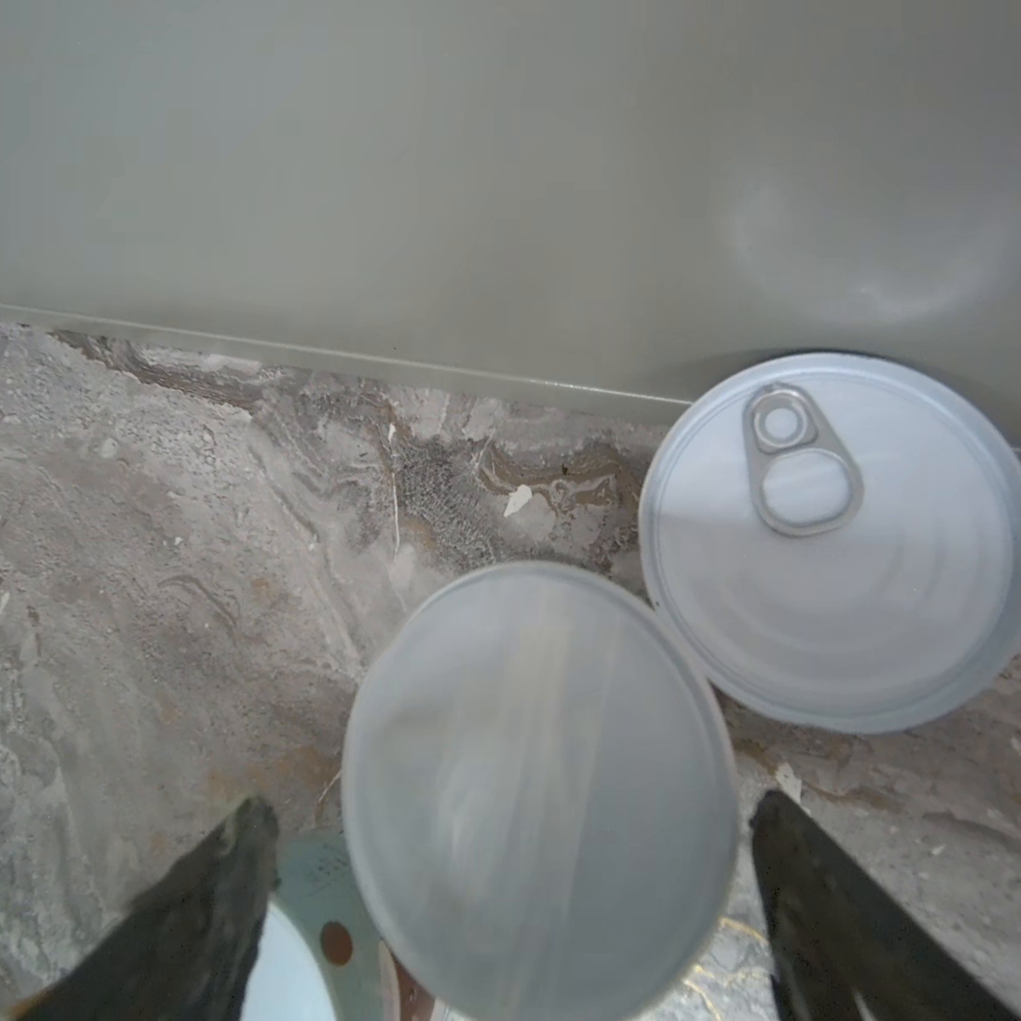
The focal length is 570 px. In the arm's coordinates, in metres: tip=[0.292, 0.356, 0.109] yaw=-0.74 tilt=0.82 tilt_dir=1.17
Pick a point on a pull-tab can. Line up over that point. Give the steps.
Pull-tab can: pixel (839, 547)
Spot straight below the gripper: (517, 815)
Error right in the picture ≈ 0.063 m
Error up in the picture ≈ 0.047 m
Picture right, in the arm's axes = (cos(yaw), sin(yaw)) = (cos(-0.74), sin(-0.74)) = (0.738, -0.674)
Picture up, in the arm's axes = (-sin(yaw), cos(yaw)) = (0.674, 0.738)
Move = error right × picture right + error up × picture up = 0.063 × (0.738, -0.674) + 0.047 × (0.674, 0.738) = (0.078, -0.008) m
Target = tip + move = (0.292, 0.356) + (0.078, -0.008) = (0.370, 0.348) m
Length of the move = √(0.078² + (-0.008)²) = 0.078 m
Lined up to begin with (within 0.02 m)? 0.078 ≥ 0.02, so no
